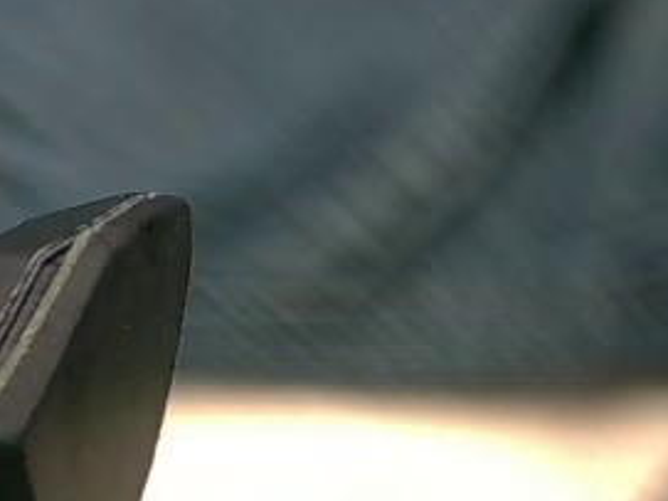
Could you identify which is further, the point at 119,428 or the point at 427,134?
the point at 427,134

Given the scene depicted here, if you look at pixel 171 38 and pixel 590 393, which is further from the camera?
pixel 171 38

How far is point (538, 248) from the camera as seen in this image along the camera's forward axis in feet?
0.56

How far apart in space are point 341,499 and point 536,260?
52 mm

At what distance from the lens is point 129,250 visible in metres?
0.08

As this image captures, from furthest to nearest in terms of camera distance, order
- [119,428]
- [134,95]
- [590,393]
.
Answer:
[134,95], [590,393], [119,428]

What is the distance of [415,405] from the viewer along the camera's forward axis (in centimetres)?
16.6

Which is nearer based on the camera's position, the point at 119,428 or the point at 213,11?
the point at 119,428

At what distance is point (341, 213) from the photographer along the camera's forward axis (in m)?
0.18

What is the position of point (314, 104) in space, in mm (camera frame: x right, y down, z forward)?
(-4, -28, 187)

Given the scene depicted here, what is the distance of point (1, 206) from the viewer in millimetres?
197

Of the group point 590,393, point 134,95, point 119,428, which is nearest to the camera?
point 119,428

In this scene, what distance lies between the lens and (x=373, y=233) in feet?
0.58

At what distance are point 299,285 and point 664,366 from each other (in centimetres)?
6.5

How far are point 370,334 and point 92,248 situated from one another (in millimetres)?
99

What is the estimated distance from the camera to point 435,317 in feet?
0.56

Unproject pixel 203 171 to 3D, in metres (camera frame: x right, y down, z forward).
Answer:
(-0.025, -0.015, 0.187)

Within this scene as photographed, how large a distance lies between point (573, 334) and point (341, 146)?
0.182ft

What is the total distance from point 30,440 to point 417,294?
114mm

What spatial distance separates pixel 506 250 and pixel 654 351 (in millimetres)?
31

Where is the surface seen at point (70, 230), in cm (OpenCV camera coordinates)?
(-2.1, -0.2, 8.0)

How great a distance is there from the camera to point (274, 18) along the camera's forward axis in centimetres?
19.5

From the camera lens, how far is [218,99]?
192 millimetres
